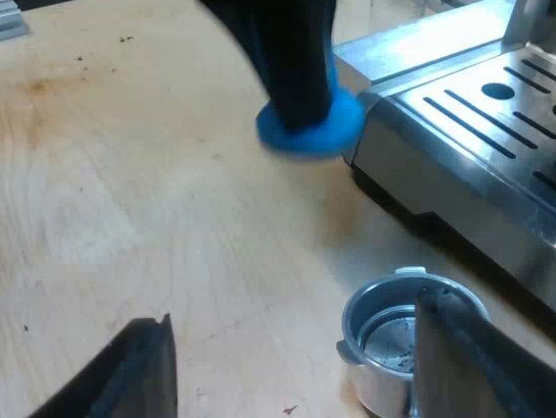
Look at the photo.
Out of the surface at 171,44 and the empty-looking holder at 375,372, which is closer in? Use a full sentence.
Comparing the surface at 171,44 and the empty-looking holder at 375,372, the smaller distance from the camera belongs to the empty-looking holder at 375,372.
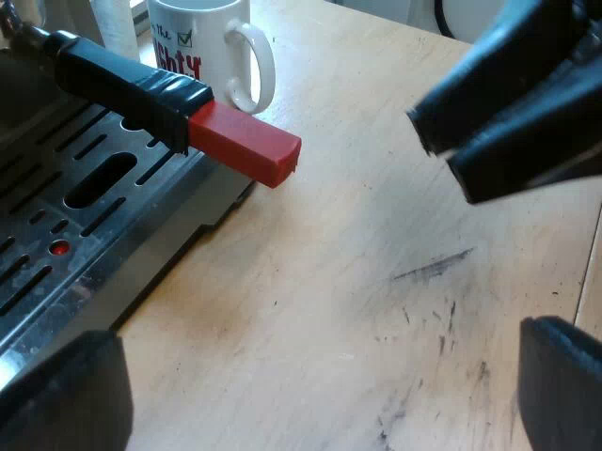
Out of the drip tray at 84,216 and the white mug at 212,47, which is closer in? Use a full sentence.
Comparing the drip tray at 84,216 and the white mug at 212,47, the smaller distance from the camera belongs to the drip tray.
